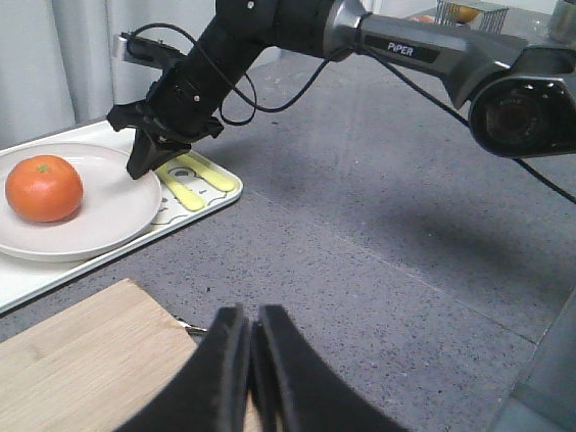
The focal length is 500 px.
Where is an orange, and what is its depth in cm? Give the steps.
Pixel: (43, 184)
Opposite edges: (44, 155), (44, 221)
Span in the image = 221 - 155 = 66 px
True span ≈ 7.0 cm
Depth = focal length · true span / span in the image = 500 · 7.0 / 66 = 53.0 cm
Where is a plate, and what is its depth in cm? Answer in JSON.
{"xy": [121, 204], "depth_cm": 56.6}
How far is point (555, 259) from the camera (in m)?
0.52
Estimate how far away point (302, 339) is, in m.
0.10
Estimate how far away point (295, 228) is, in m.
0.55
